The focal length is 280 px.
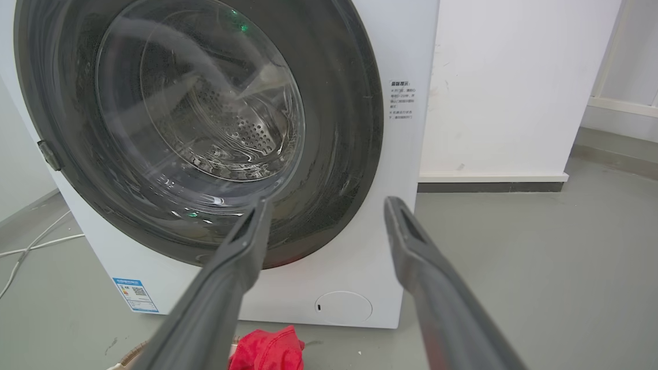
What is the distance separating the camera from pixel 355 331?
0.61 meters

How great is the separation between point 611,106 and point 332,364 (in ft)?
4.28

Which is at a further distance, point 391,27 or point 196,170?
point 196,170

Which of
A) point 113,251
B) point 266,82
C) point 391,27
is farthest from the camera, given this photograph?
point 113,251

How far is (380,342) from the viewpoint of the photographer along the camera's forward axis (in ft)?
1.93

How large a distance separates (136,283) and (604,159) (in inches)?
65.41

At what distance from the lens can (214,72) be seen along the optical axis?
402mm

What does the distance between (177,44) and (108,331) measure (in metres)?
0.69

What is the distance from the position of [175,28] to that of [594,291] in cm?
98.0

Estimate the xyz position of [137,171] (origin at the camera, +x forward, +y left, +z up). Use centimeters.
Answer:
(44.6, 30.7, 2.2)

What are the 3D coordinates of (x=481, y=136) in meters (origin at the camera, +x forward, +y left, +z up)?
(0.917, -0.484, 0.155)

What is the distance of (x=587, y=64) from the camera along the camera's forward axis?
0.78 m

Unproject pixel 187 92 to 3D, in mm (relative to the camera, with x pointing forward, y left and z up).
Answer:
(423, 213, 139)

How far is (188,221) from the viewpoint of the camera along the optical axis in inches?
18.38

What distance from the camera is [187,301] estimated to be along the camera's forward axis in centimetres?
6.8

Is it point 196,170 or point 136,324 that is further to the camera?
point 136,324

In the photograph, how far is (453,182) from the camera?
1.02m

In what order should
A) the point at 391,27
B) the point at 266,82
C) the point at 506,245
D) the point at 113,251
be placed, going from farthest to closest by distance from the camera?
the point at 506,245 → the point at 113,251 → the point at 266,82 → the point at 391,27

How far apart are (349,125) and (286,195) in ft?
0.49

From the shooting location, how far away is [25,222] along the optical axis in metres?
1.10

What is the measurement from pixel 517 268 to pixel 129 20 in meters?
0.93

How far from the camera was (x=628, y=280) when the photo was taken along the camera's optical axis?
668mm

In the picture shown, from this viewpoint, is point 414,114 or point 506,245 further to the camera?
point 506,245
